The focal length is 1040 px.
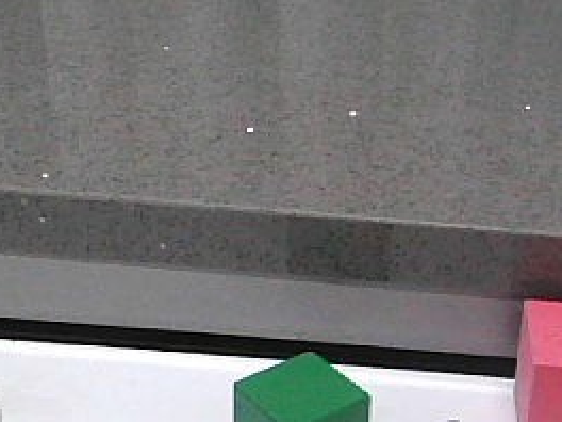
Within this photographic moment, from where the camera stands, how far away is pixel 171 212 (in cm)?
57.2

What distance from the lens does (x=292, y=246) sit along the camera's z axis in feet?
1.875

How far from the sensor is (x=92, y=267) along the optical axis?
598 millimetres

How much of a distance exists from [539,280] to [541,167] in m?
0.089

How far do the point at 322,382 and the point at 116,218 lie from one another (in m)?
0.156

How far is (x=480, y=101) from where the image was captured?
721mm

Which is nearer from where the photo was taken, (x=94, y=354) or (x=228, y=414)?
(x=228, y=414)

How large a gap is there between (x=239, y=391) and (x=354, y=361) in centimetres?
12.1

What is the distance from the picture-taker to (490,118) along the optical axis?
2.270ft

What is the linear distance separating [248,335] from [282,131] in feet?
0.443

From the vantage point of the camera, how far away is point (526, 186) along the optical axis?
59.3cm

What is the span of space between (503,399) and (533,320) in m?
0.061

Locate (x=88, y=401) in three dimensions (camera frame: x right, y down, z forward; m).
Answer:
(-0.101, 0.101, 0.569)

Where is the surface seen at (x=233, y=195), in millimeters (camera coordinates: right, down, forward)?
(-26, -9, 578)

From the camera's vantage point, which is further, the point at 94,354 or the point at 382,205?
the point at 94,354

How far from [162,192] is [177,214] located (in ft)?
0.053

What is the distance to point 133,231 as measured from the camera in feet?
1.909

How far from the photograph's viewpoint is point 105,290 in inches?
23.83

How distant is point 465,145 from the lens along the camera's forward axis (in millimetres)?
646

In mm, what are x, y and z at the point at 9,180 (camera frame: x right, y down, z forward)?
(-149, -17, 590)
